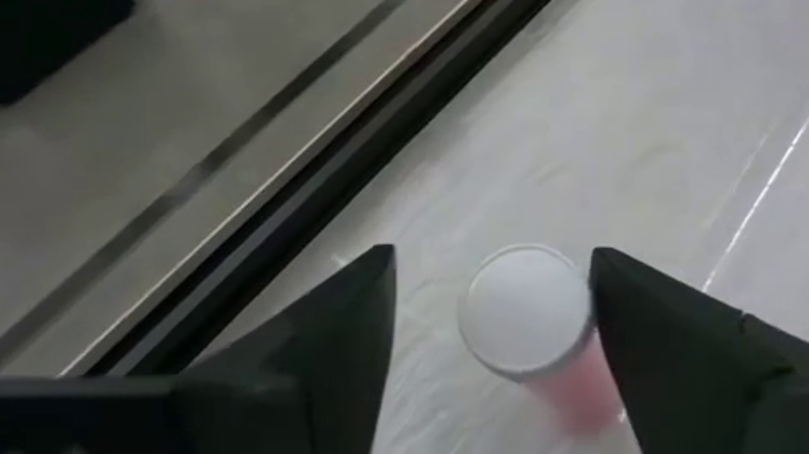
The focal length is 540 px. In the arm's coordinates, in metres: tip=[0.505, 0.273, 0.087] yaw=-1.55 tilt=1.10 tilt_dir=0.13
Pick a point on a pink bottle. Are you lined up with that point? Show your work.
Pink bottle: pixel (534, 327)
Spot straight below the gripper: (498, 275)
Error right in the image ≈ 0.007 m
Error up in the image ≈ -0.012 m
Image right, in the arm's axes = (cos(yaw), sin(yaw)) = (cos(-1.55), sin(-1.55)) = (0.021, -1.000)
Image up, in the arm's axes = (-sin(yaw), cos(yaw)) = (1.000, 0.021)
Move = error right · image right + error up · image up = 0.007 · (0.021, -1.000) + (-0.012) · (1.000, 0.021) = (-0.012, -0.007) m
Goal = tip + move = (0.505, 0.273) + (-0.012, -0.007) = (0.493, 0.266) m
Distance to move = √((-0.012)² + (-0.007)²) = 0.014 m
Lined up (within 0.02 m)? 0.014 < 0.02, so yes
